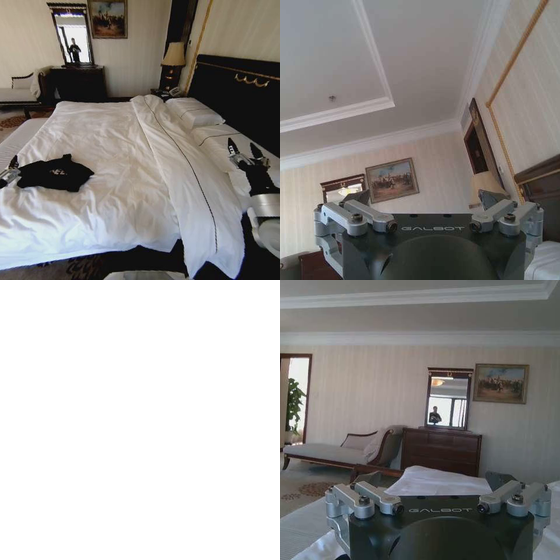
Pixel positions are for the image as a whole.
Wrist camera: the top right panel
Q: Between the spot at (456, 67) and the spot at (295, 206), which is at greater depth? Answer in a sentence.
A: That would be the spot at (295, 206).
Q: Between the spot at (478, 67) and the spot at (424, 42), which is at greater depth? Answer in a sentence.
A: That would be the spot at (478, 67).
Q: Between the spot at (553, 110) and the spot at (435, 126), which is at greater depth? Answer in a sentence.
A: That would be the spot at (435, 126).
Q: How much is the distance from the spot at (435, 126) to the spot at (553, 110)? Tell me briefly.
A: 2.65 m
Q: Please give distance of the spot at (295, 206) from the spot at (424, 42). Tell me briefly.
A: Approximately 3.27 m.
Q: Compute the depth of the spot at (328, 33) in camera coordinates. Tell me briefly.
A: About 1.88 m from the camera.
Q: How far is the spot at (478, 67) from the spot at (456, 67)? Tell me briefly.
A: About 0.26 m apart.
